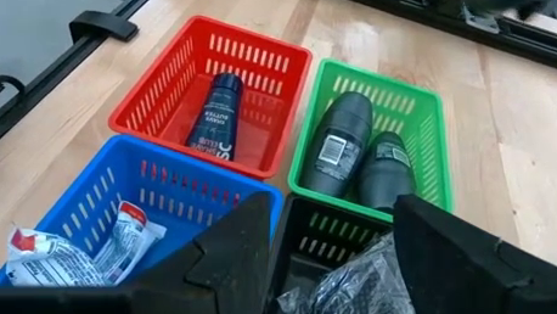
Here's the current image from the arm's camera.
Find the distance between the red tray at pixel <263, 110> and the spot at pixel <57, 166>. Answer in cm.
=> Just about 17 cm.
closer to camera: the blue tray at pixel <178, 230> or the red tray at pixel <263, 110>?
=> Closer: the blue tray
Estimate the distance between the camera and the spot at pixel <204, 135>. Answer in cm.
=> It's roughly 31 cm from the lens.
